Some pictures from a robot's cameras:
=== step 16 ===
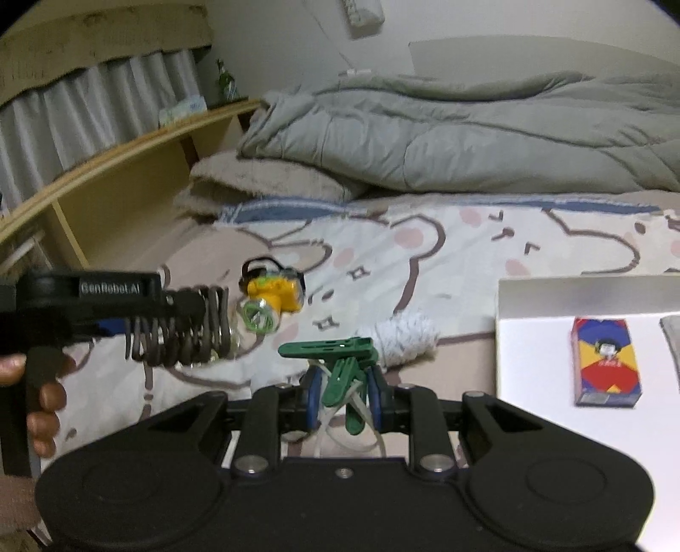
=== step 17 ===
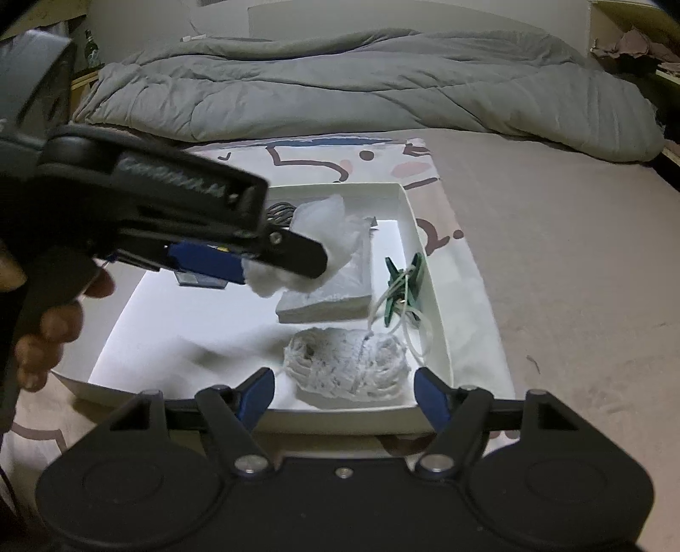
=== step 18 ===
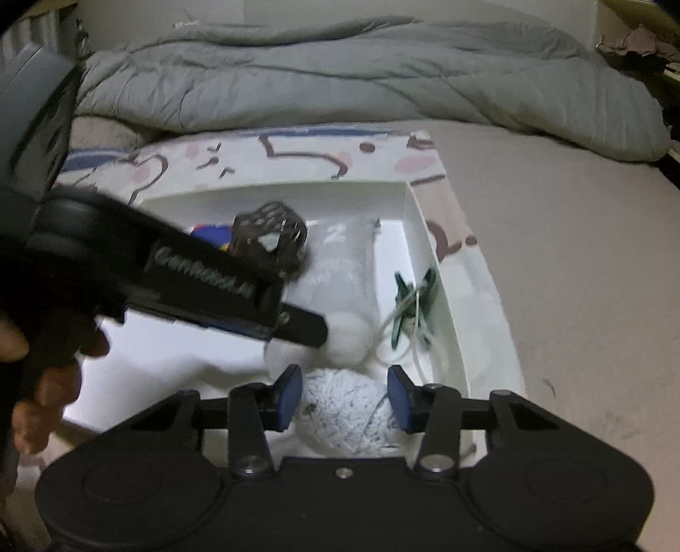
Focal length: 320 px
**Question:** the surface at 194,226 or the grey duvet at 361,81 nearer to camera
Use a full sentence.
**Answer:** Between the surface at 194,226 and the grey duvet at 361,81, the lens is nearest to the surface at 194,226.

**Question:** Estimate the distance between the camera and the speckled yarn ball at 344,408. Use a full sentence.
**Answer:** The speckled yarn ball at 344,408 sits 12.1cm from the camera.

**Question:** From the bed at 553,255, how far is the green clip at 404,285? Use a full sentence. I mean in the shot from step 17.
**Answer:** As the crow flies, the bed at 553,255 to the green clip at 404,285 is 23.1cm.

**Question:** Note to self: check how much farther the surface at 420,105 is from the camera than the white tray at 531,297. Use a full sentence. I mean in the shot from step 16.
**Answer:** The depth of the surface at 420,105 exceeds that of the white tray at 531,297 by 43.5cm.

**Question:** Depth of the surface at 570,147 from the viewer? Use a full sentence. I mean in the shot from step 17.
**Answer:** The distance between the lens and the surface at 570,147 is 63.1cm.

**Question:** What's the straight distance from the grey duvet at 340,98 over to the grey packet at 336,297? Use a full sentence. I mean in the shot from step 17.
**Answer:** The estimated distance from the grey packet at 336,297 to the grey duvet at 340,98 is 59.1cm.

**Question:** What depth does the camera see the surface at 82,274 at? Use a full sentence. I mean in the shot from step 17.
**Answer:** Along the camera's viewing axis, the surface at 82,274 is 9.5cm out.

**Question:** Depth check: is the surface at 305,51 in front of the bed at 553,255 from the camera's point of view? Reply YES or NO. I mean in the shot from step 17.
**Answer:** NO

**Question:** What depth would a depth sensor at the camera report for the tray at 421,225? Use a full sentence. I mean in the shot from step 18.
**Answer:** The distance between the lens and the tray at 421,225 is 26.7cm.

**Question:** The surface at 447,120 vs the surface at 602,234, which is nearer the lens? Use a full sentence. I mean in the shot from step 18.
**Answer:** Measured from the camera, the closer of the surface at 447,120 and the surface at 602,234 is the surface at 602,234.

